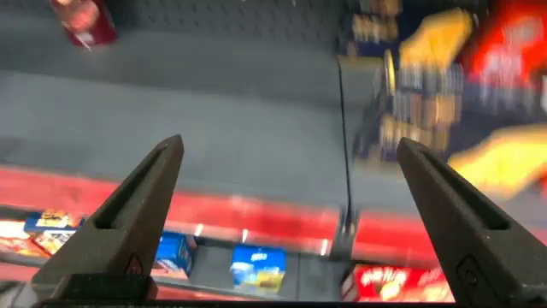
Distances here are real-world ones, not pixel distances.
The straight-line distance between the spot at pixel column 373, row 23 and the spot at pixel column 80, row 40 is 43.4 cm.
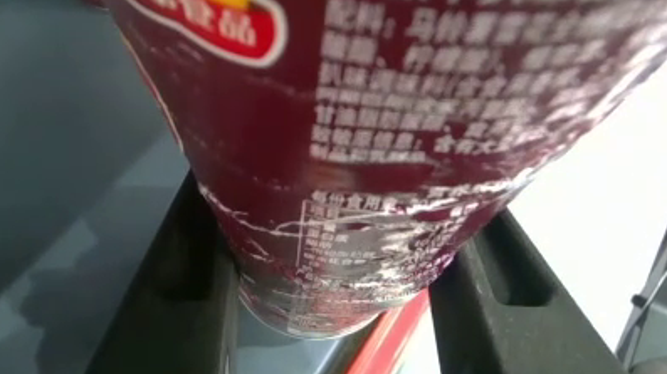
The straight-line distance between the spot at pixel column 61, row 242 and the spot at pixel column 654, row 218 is 46.8 cm.
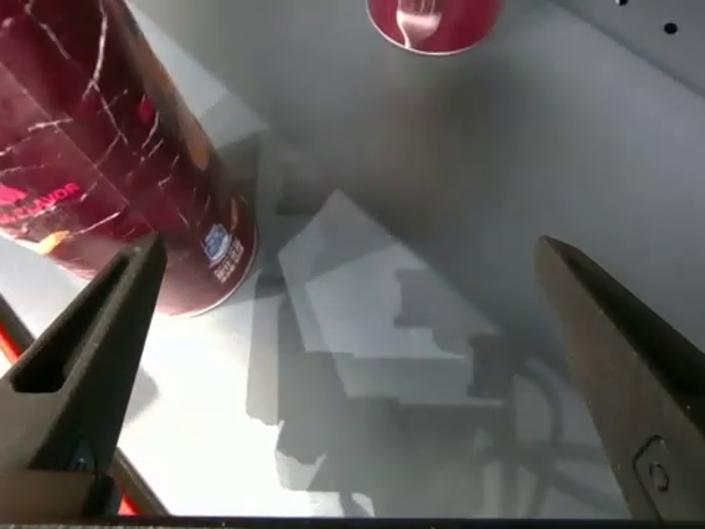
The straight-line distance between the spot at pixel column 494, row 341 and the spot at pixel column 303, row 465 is 9.4 cm.
